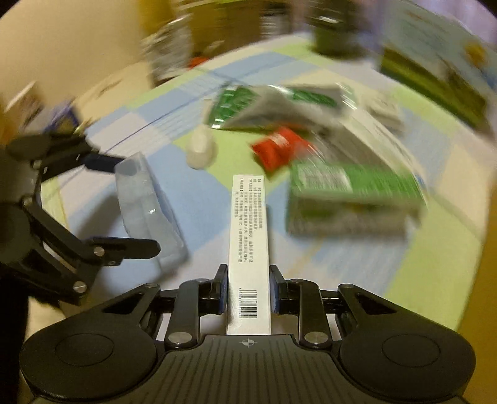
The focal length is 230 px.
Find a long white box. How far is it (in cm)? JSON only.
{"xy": [248, 245], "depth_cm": 13.2}
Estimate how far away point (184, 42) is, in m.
0.87
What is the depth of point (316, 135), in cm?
24.2
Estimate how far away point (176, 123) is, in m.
0.29
